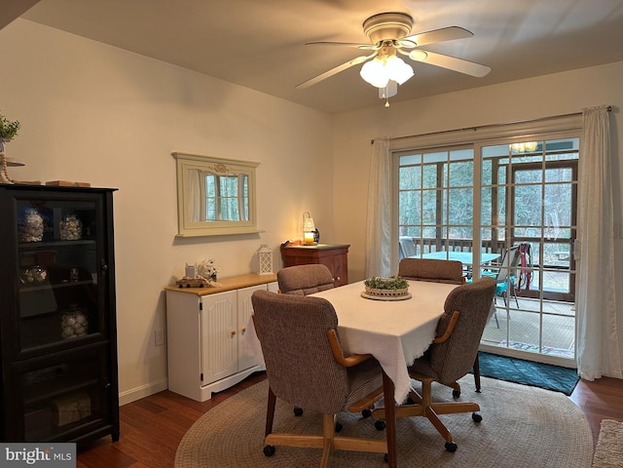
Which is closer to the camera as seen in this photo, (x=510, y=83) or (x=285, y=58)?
(x=285, y=58)

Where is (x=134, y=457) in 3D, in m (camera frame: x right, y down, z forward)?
(-0.99, 1.25, 2.38)

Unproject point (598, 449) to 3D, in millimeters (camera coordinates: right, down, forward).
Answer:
(1603, 1206, 2381)

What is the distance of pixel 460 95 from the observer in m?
4.15

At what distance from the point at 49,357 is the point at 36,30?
195 centimetres

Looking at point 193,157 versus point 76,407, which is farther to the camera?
point 193,157

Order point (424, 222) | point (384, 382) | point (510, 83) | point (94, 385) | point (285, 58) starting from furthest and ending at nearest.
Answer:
1. point (424, 222)
2. point (510, 83)
3. point (285, 58)
4. point (94, 385)
5. point (384, 382)

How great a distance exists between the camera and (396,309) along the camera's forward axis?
8.09ft

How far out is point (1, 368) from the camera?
6.88 ft

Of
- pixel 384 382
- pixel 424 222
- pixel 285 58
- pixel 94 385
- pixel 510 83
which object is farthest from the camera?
pixel 424 222

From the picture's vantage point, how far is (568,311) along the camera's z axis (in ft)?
12.5

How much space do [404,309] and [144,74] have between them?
98.7 inches

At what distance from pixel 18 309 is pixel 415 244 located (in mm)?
3637

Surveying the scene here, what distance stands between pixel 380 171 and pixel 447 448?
292 cm

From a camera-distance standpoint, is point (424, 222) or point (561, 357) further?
point (424, 222)

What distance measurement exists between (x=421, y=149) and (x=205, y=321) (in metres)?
2.85

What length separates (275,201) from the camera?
4.34 metres

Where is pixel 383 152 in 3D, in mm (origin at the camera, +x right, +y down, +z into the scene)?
(776, -882, 4617)

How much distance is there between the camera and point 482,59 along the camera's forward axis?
10.9 ft

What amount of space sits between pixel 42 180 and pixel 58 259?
589 millimetres

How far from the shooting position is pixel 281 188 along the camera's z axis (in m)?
4.41

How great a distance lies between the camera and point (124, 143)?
3.06m

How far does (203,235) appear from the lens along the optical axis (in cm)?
355
